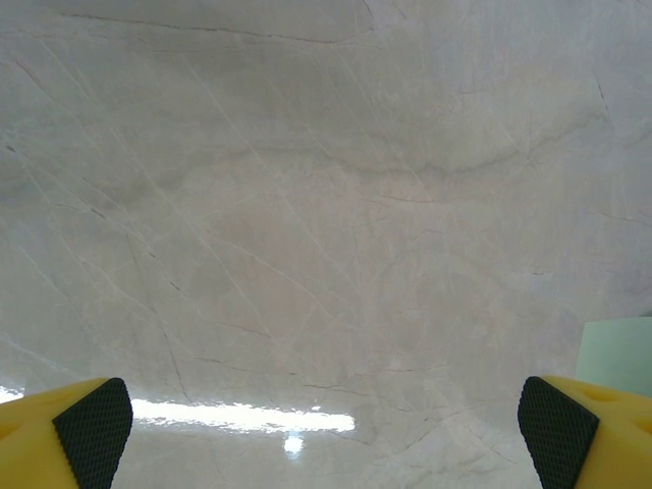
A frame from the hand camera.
**Question:** Estimate the camera's range to the surface at (127, 320). Answer in cm. Just the number.
**Answer:** 15.4

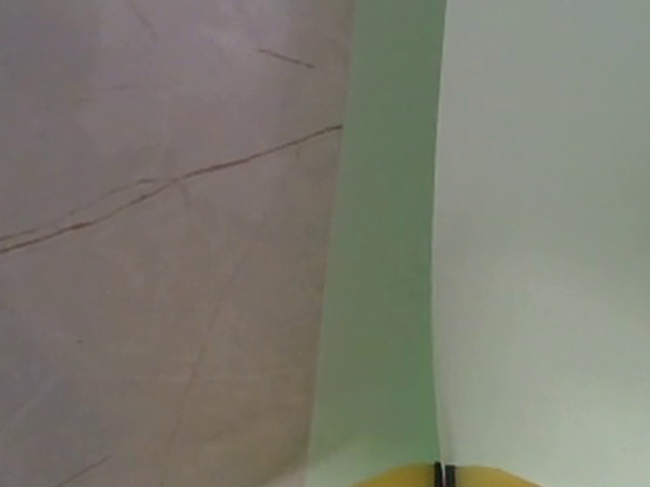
**Question:** Estimate the camera's range to the surface at (119, 105). Answer in cm. Just the number.
**Answer:** 8.4

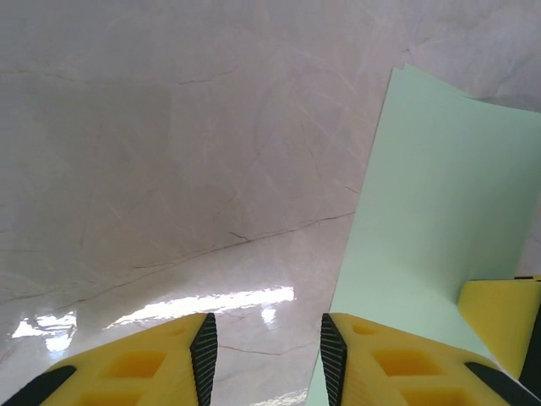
**Question:** Estimate the camera's range to the surface at (177, 26). Answer in cm. Just the number.
**Answer:** 9.1

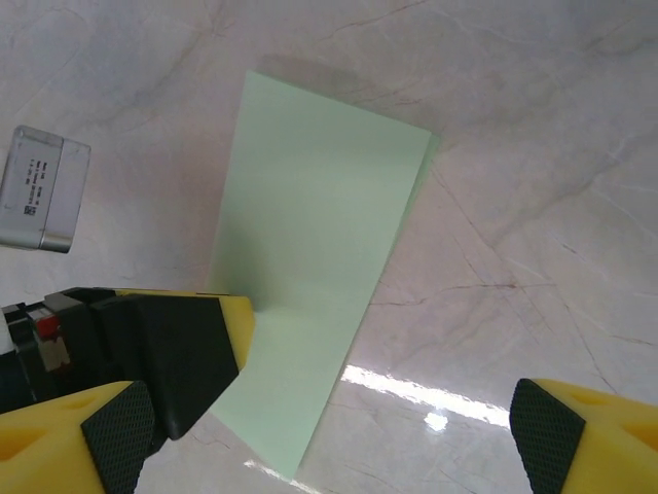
**Question:** Estimate the camera's range to the surface at (506, 192). Answer in cm. Just the number.
**Answer:** 14.8

